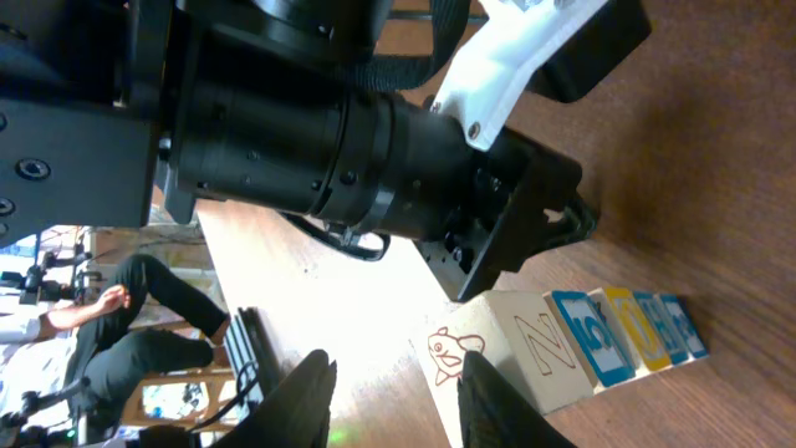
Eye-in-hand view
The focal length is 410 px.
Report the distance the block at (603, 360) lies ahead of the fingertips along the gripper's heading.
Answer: 1.7 centimeters
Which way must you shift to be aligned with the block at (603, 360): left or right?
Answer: right
